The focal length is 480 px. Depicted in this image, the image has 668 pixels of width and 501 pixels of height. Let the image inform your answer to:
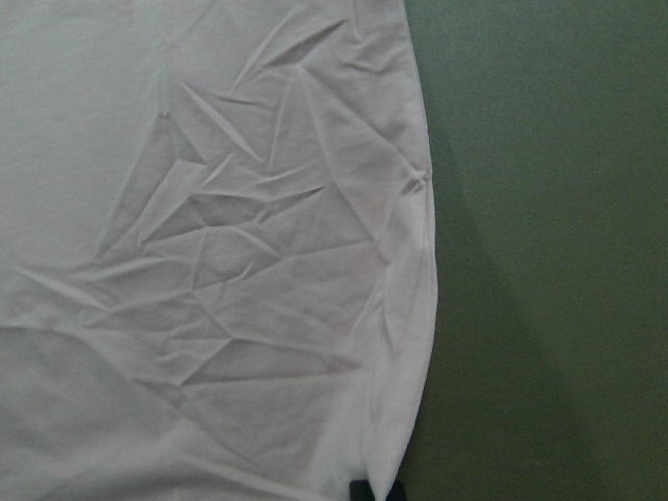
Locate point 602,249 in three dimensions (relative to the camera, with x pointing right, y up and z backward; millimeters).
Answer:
(108, 0, -195)

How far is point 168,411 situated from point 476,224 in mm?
159

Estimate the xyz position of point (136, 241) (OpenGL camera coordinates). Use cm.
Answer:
(-9.2, 0.3, -22.3)

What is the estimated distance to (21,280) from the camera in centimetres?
23.1

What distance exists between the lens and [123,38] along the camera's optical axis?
0.23m

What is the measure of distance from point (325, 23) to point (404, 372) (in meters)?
0.16

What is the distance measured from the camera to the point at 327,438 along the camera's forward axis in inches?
8.11

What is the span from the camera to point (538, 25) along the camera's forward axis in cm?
20.3

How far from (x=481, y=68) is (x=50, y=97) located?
0.20 metres

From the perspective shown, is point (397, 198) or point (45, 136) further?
point (45, 136)

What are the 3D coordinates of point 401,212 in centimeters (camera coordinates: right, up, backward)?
(2.8, 1.6, -20.7)

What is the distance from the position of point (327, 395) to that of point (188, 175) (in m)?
0.12

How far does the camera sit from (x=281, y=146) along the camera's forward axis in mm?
216

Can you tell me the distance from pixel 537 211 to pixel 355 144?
81 mm

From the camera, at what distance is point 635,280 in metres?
0.19

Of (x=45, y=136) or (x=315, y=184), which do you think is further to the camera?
(x=45, y=136)

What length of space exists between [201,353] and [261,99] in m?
0.12

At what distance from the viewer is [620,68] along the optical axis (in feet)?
0.65

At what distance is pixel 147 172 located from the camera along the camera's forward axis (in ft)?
0.74

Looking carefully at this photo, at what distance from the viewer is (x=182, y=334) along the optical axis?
0.715ft
